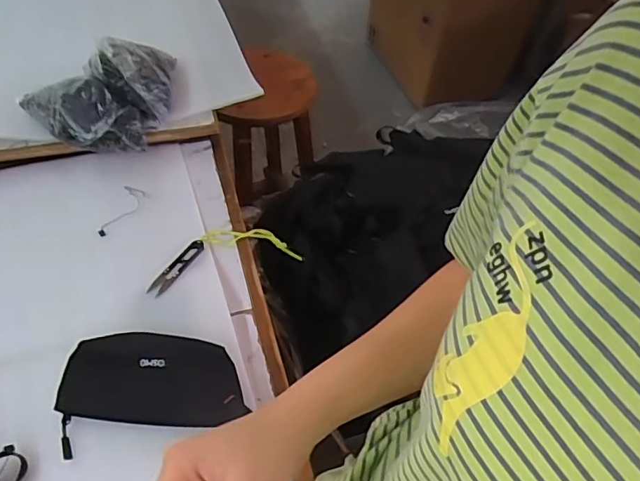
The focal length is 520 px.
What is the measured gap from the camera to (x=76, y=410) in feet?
1.730

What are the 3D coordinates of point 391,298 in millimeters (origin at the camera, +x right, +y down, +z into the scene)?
(109, 89, 796)

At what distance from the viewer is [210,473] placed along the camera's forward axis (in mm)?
273

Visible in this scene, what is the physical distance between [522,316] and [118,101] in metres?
0.695

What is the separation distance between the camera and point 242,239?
2.371 feet

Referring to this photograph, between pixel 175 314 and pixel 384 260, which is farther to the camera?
pixel 384 260

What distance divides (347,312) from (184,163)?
0.338 m

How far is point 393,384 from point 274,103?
0.924 metres

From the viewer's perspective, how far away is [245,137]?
3.938 feet

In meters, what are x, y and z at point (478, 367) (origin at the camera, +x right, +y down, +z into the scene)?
(0.069, 0.055, 0.222)

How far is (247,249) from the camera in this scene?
719 mm

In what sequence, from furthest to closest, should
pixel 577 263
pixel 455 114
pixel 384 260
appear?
1. pixel 455 114
2. pixel 384 260
3. pixel 577 263

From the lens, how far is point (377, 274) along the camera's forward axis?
32.45 inches

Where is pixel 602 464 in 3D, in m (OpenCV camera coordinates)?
(0.100, 0.079, 0.179)

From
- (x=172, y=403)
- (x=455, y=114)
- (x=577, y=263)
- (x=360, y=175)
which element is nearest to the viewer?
(x=577, y=263)

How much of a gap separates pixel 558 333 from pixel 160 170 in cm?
68.5

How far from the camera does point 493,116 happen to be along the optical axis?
1.099 metres

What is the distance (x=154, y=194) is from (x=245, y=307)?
23.7 centimetres

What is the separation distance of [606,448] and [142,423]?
1.536 ft

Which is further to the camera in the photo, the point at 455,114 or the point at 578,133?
the point at 455,114

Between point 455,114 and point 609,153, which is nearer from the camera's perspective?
point 609,153

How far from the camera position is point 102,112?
0.726 metres

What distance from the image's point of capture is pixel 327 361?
1.160ft
